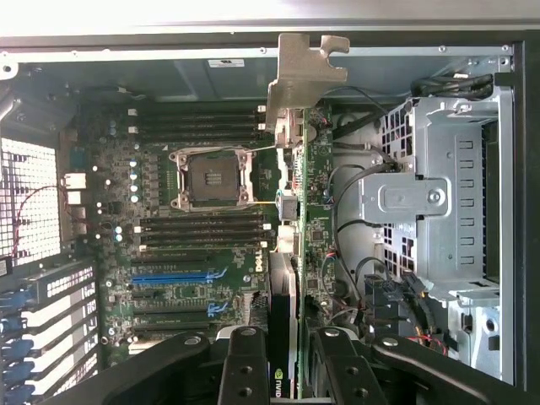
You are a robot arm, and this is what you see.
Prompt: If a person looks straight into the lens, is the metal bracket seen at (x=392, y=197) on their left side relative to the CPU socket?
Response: Yes

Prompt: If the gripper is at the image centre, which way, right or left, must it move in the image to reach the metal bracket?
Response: Right

